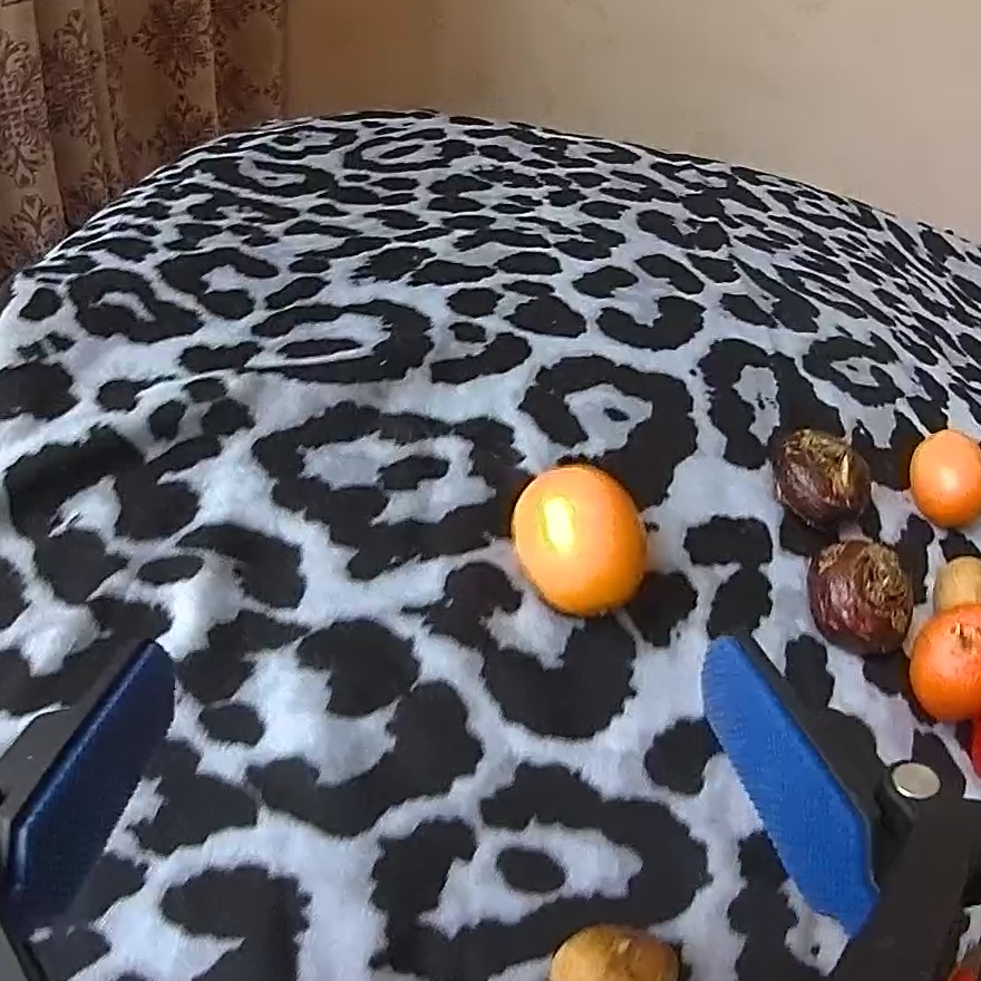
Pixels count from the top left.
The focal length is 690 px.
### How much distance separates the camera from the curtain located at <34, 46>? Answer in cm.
44cm.

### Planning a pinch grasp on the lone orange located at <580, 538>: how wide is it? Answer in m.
0.04m.

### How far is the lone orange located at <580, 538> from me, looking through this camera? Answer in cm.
18cm.

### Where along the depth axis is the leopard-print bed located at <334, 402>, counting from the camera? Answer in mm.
239mm.

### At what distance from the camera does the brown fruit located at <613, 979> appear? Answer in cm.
11cm.

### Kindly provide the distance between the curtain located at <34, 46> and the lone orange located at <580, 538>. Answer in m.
0.59m.

